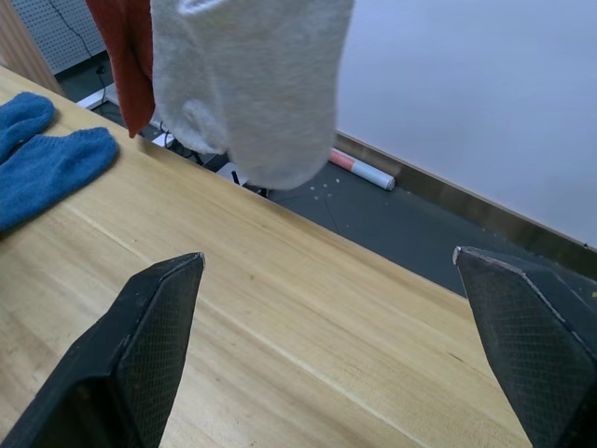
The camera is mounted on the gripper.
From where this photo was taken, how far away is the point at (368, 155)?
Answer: 1.200 m
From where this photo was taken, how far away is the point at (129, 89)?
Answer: 0.305 m
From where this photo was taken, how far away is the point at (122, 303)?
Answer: 0.071 m
